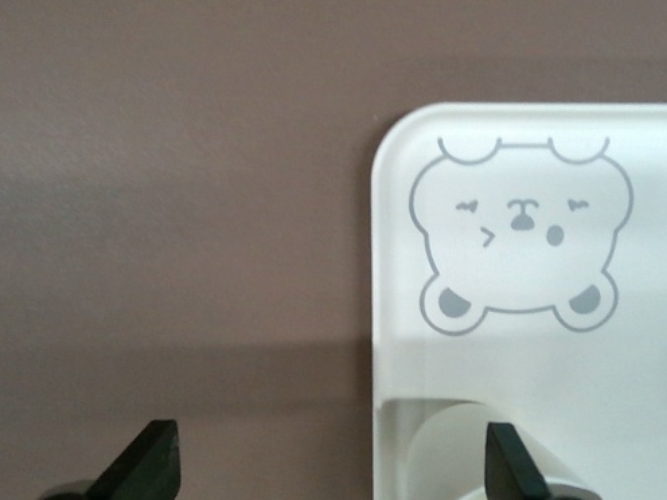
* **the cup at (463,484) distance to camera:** 7.2 inches
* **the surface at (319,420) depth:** 9.8 inches
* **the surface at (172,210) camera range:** 9.4 inches
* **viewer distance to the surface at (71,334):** 9.7 inches
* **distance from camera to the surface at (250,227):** 9.4 inches
